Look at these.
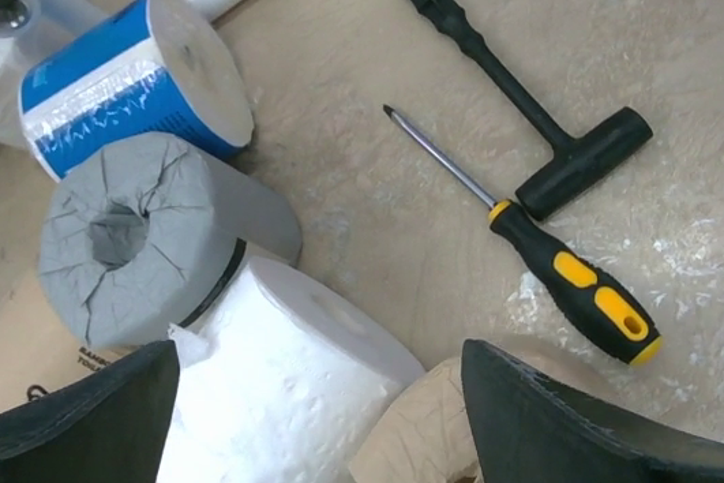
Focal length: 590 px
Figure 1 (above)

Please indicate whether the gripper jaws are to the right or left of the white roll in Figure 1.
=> right
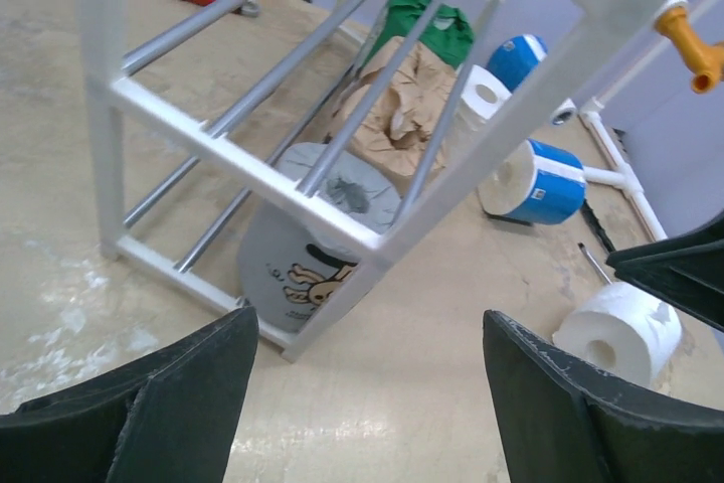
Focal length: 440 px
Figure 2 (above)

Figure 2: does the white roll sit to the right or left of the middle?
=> right
